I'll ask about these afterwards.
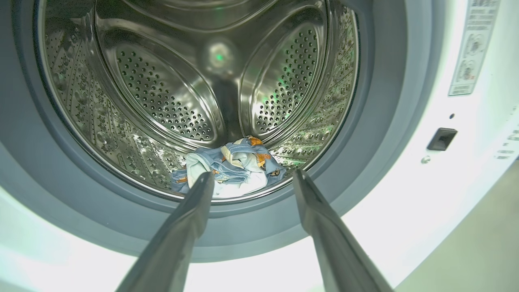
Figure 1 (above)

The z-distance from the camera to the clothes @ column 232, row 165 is thirty centimetres.
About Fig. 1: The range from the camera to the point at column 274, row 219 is twenty-two centimetres.
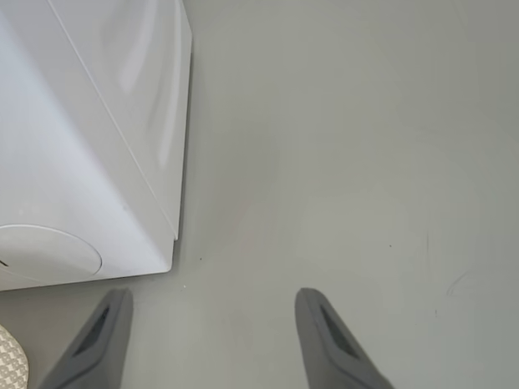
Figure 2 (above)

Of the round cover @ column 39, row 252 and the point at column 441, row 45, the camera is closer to the round cover @ column 39, row 252.
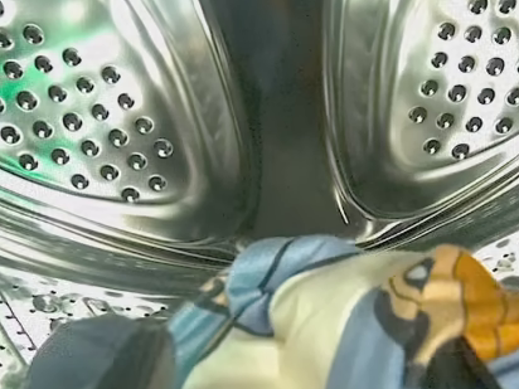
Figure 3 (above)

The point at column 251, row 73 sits thirty-two centimetres from the camera.
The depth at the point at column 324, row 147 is thirty-three centimetres.
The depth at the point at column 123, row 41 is thirty-one centimetres.
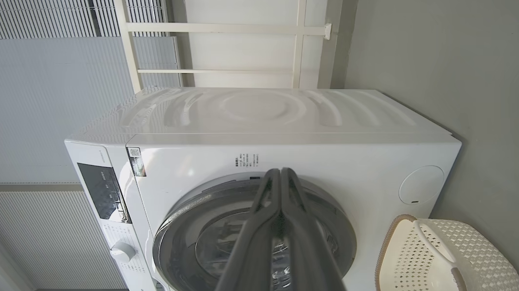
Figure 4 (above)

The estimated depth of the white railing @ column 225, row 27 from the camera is one hundred nine centimetres.
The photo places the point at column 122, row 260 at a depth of fifty-four centimetres.
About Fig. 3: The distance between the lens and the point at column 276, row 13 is twenty-nine centimetres.
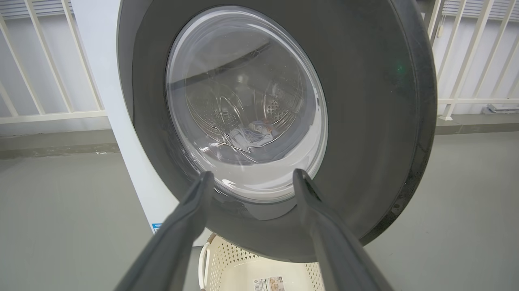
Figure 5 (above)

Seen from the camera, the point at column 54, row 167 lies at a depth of one hundred three centimetres.
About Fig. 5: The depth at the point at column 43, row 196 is eighty-three centimetres.
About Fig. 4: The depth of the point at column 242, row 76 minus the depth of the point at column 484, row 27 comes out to eighty-one centimetres.
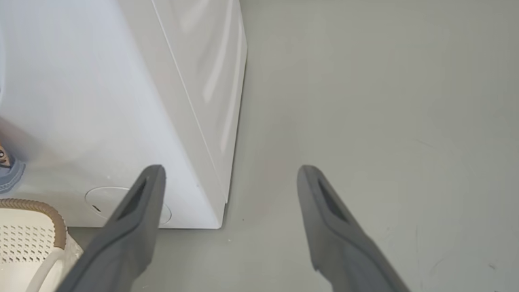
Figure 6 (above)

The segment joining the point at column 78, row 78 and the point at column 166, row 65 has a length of seven centimetres.
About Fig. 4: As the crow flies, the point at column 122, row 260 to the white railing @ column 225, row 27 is ninety-eight centimetres.
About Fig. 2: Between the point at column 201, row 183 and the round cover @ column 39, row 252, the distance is twenty centimetres.
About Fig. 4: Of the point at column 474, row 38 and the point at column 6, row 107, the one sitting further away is the point at column 6, row 107.
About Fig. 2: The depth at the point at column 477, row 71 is fifty-one centimetres.
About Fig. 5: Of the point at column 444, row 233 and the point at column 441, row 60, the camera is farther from the point at column 441, row 60.
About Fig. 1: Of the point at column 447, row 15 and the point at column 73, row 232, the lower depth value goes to the point at column 447, row 15.
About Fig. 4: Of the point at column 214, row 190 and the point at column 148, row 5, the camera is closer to the point at column 214, row 190.
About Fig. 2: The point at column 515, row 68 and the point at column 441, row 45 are nine centimetres apart.
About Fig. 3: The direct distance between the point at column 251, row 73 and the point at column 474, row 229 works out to fifteen centimetres.
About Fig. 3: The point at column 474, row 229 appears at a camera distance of thirty-four centimetres.
